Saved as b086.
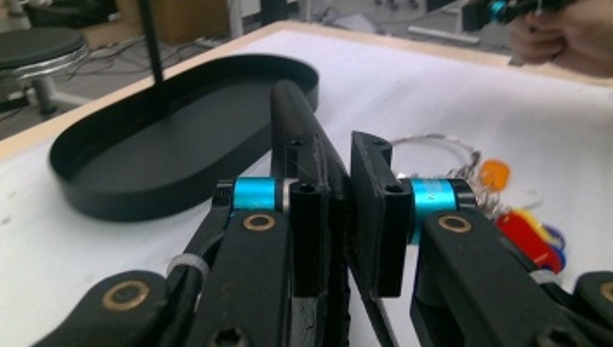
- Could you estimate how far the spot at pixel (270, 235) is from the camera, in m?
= 0.069
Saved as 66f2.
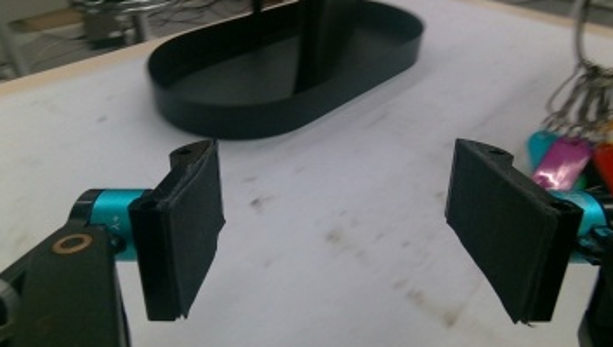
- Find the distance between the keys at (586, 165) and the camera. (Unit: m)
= 0.231
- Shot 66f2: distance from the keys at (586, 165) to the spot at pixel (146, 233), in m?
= 0.258
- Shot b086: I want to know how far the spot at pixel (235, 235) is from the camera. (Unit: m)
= 0.068
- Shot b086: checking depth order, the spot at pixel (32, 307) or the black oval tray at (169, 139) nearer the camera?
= spot at pixel (32, 307)
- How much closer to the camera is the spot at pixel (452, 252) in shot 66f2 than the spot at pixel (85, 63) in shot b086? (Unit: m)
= 2.067
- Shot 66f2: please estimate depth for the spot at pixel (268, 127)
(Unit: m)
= 0.271
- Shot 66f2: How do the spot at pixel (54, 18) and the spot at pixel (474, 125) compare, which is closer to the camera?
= spot at pixel (474, 125)
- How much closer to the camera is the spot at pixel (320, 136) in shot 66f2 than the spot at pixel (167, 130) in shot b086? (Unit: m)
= 0.102
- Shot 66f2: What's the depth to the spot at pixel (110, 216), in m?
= 0.080
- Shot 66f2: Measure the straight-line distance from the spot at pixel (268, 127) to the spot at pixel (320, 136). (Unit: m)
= 0.039
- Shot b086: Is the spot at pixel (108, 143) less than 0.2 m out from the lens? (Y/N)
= N
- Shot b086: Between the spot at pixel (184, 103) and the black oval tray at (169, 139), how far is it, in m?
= 0.075
